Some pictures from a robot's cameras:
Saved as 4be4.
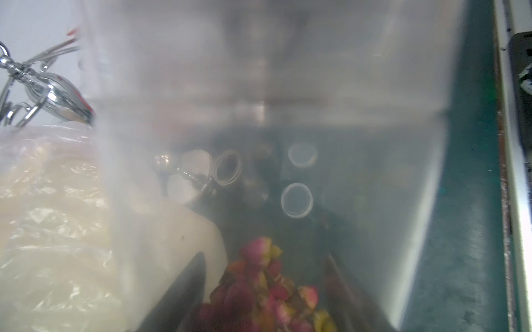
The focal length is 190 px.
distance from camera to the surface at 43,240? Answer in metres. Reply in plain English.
The camera is 0.092 metres from the surface at 43,240.

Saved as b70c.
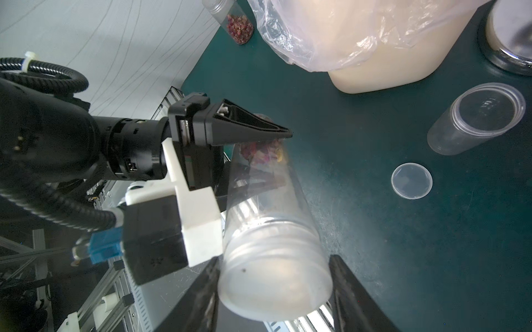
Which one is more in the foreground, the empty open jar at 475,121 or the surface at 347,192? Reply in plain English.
The empty open jar at 475,121 is nearer the lens.

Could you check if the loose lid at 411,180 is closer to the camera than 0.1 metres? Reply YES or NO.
NO

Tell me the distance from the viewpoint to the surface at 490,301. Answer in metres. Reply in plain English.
Its depth is about 0.252 metres.

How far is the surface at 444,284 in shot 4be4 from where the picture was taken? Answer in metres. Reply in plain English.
0.212 metres or so.

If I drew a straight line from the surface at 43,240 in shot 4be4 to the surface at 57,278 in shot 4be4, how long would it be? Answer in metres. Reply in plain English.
The distance is about 0.018 metres.

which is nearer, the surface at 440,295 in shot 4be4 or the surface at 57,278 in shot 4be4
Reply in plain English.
Going with the surface at 57,278 in shot 4be4.

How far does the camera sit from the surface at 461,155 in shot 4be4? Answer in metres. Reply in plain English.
It's 0.258 metres away.

